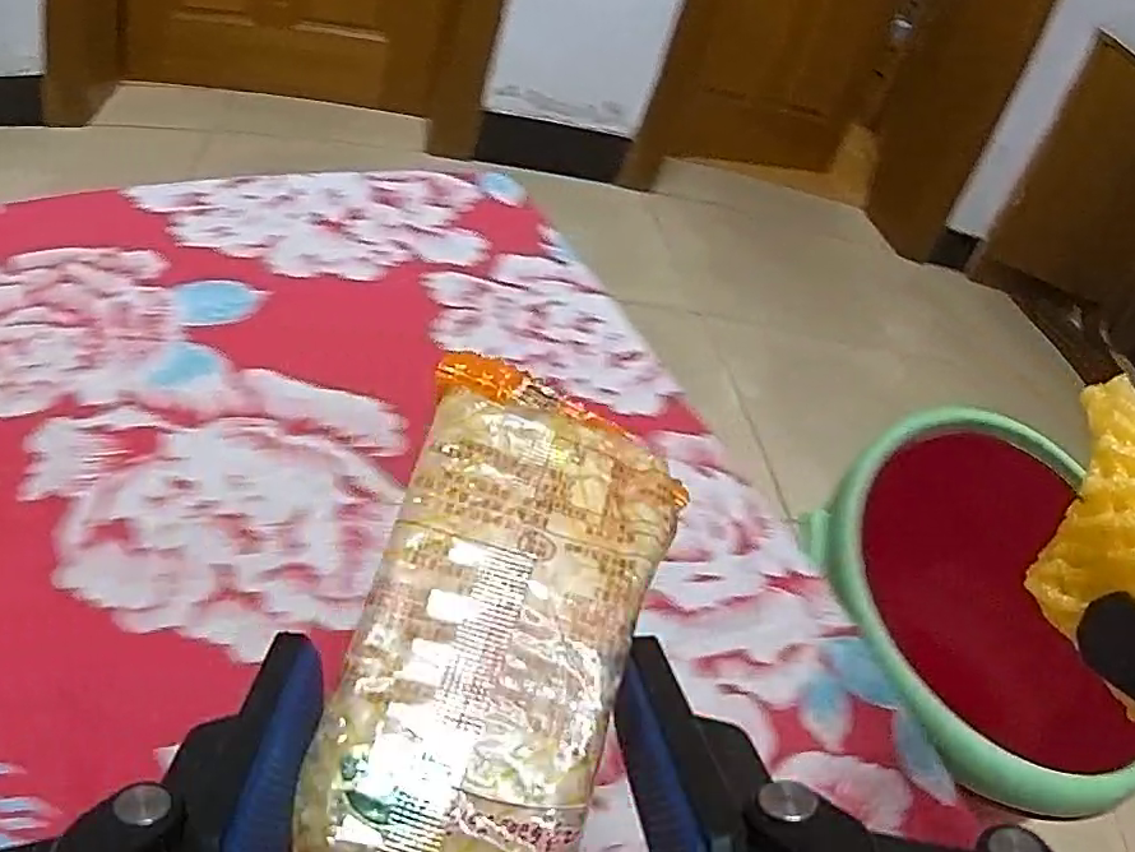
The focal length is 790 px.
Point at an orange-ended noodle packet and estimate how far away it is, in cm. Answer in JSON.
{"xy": [453, 758], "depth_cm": 9.9}
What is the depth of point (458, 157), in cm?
167.0
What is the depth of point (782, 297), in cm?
157.5
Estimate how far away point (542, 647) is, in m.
0.11
